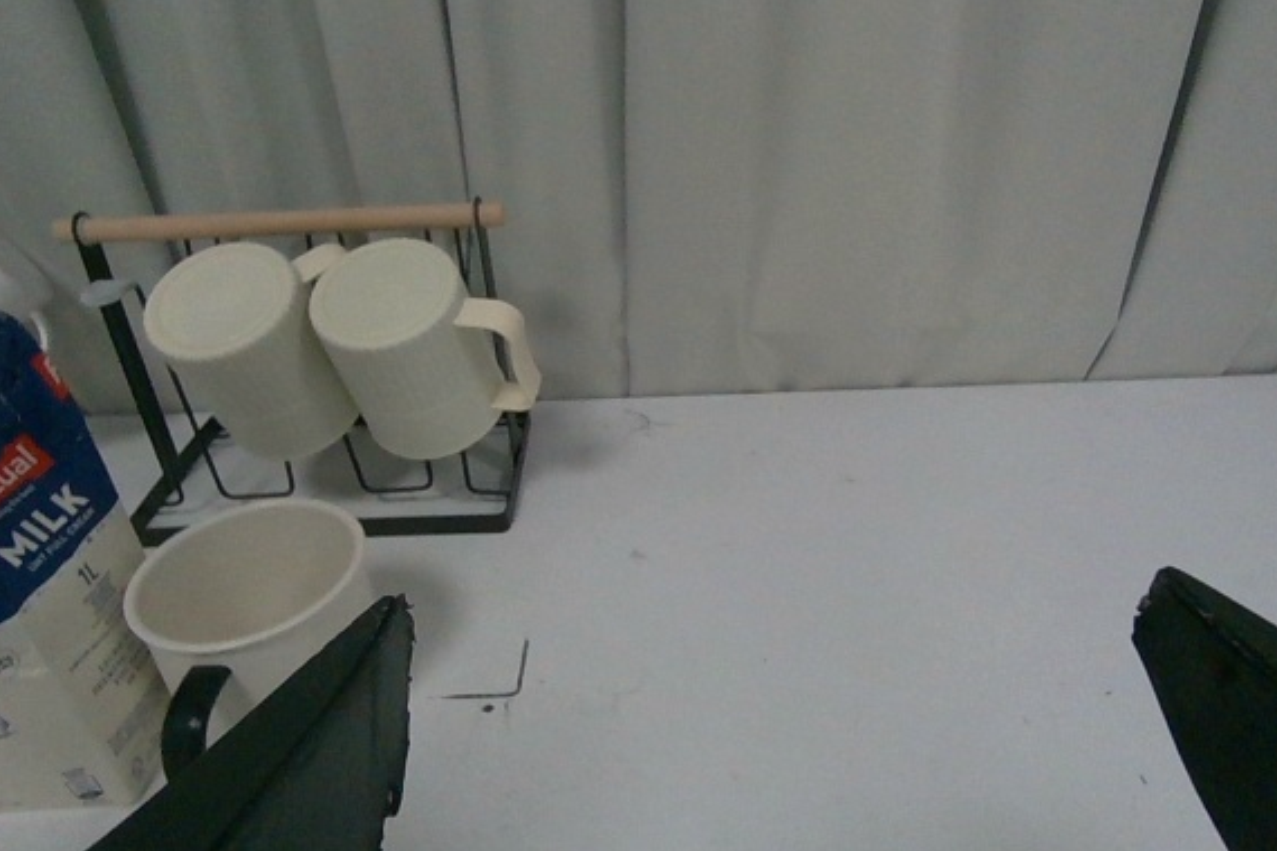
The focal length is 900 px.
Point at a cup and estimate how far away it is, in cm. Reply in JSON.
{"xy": [399, 323], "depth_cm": 42.2}
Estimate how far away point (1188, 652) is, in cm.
9.1
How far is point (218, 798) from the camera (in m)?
0.069
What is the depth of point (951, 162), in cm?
53.7
